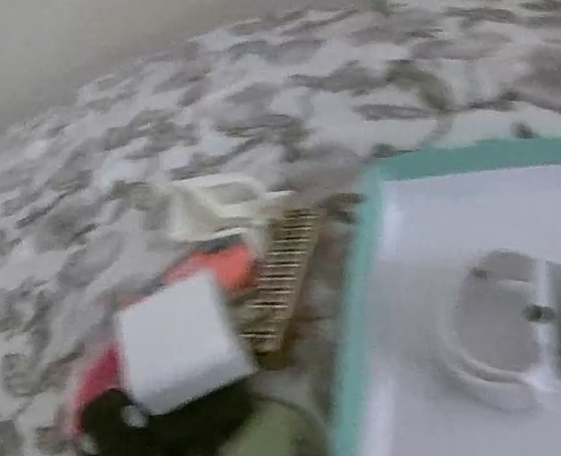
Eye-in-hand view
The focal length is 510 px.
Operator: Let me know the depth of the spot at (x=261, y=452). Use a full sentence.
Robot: The scene depth at the spot at (x=261, y=452) is 0.169 m.
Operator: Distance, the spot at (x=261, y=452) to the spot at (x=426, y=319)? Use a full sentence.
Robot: The actual distance between the spot at (x=261, y=452) and the spot at (x=426, y=319) is close to 0.082 m.
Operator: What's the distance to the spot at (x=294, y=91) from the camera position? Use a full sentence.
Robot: The z-distance from the camera to the spot at (x=294, y=91) is 0.362 m.
